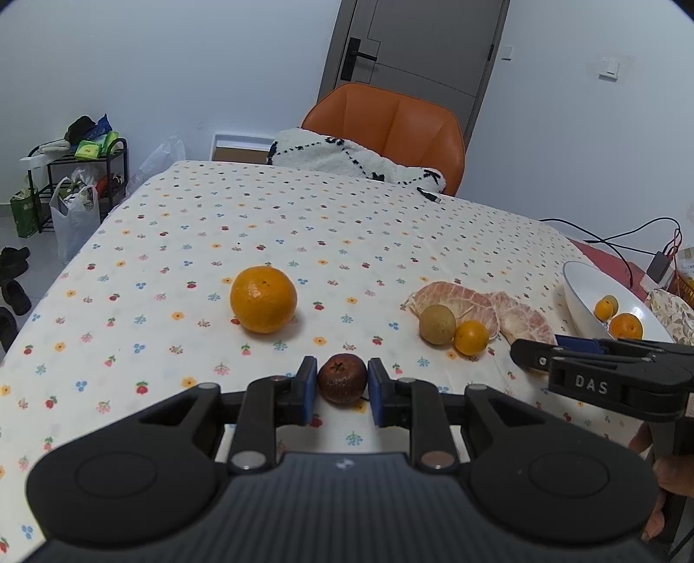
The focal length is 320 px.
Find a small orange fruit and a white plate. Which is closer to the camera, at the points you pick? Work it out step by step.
Small orange fruit: pixel (263, 296), depth ≈ 16.8 cm
White plate: pixel (586, 284), depth ≈ 31.6 cm
Depths: 16.8 < 31.6
Answer: small orange fruit
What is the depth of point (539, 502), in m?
0.04
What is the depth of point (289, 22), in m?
1.12
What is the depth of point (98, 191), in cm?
119.7
